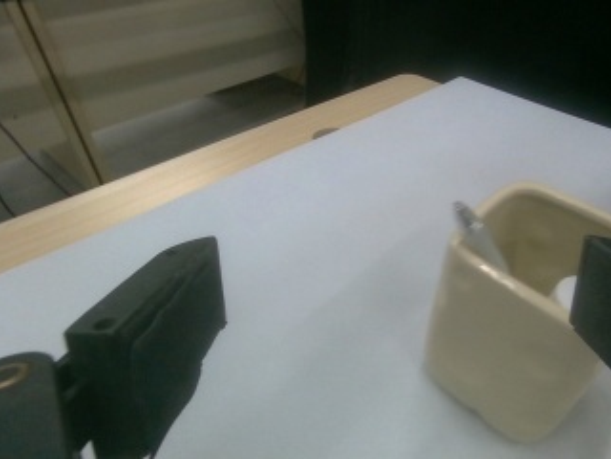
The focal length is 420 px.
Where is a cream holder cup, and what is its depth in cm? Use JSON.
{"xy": [512, 362], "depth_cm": 18.7}
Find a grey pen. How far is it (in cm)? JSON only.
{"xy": [480, 241], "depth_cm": 18.0}
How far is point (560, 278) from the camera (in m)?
0.240
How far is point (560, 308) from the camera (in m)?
0.162
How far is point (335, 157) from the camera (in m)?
0.441
